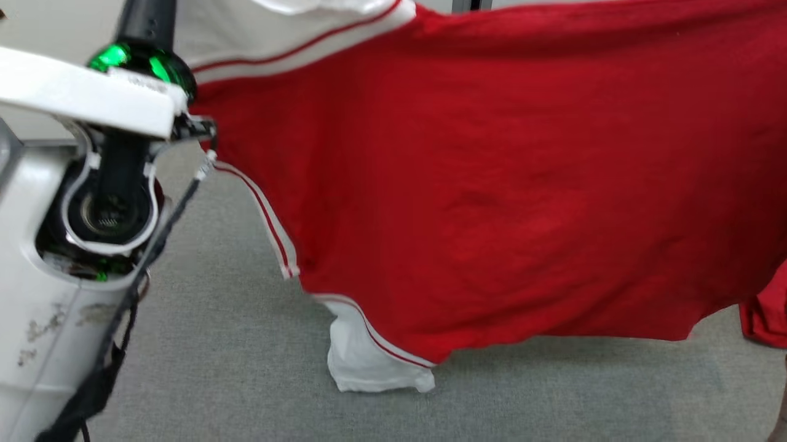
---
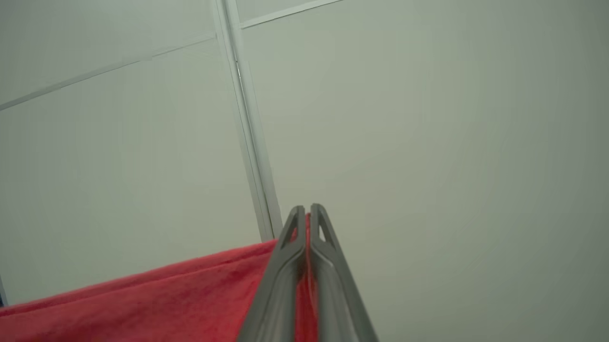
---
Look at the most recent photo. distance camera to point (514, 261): 564 mm
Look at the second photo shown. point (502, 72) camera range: 563 mm
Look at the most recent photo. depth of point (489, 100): 569 mm
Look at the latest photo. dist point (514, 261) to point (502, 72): 471 mm
